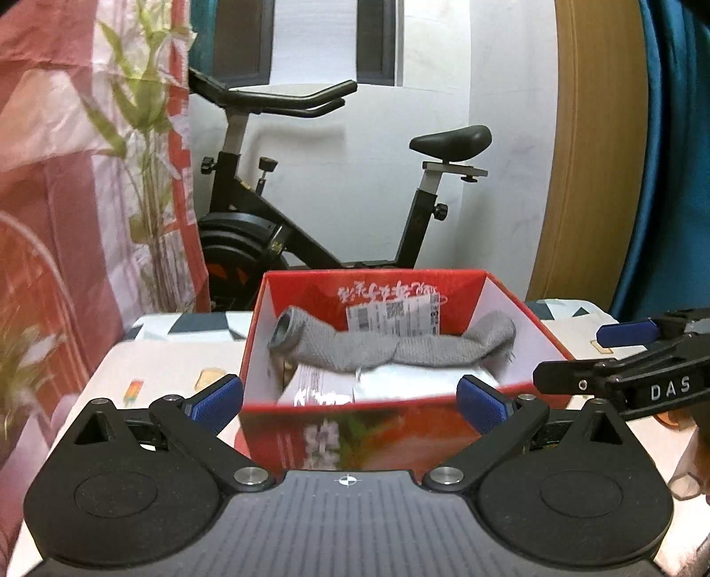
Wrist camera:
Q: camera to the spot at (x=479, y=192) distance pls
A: Approx. 108 cm
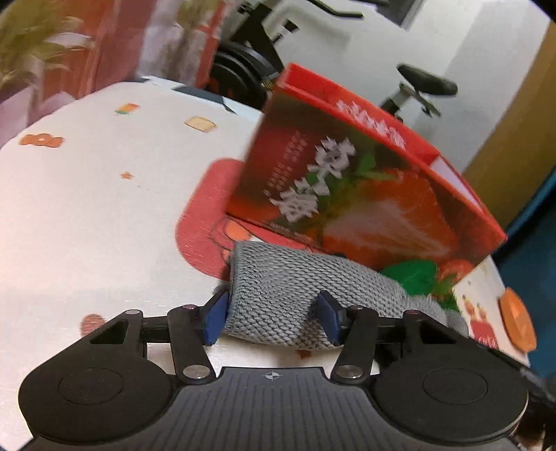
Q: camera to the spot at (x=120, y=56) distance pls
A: Approx. 31 cm
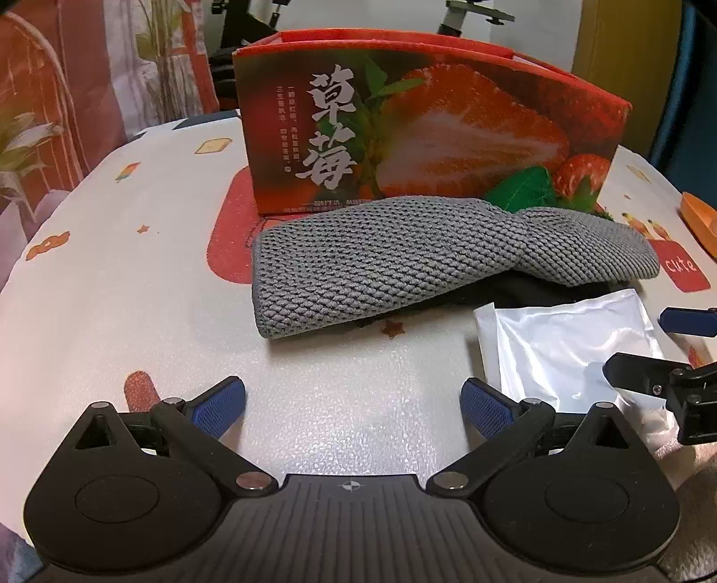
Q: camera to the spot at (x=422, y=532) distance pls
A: Approx. 5 cm
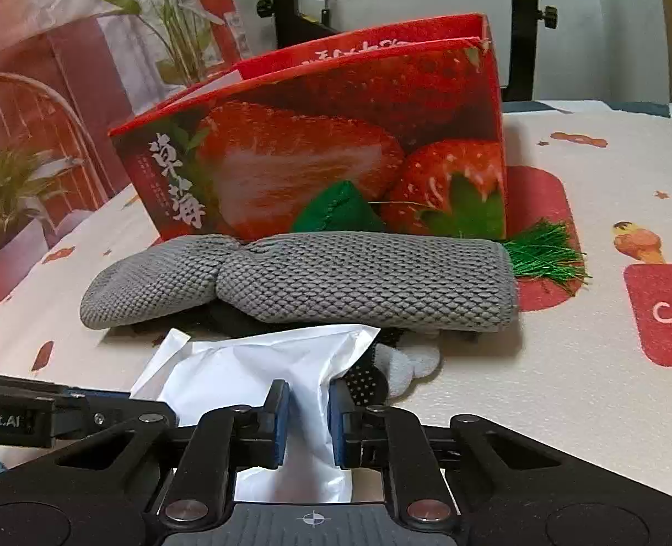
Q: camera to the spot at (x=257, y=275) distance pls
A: Approx. 21 cm
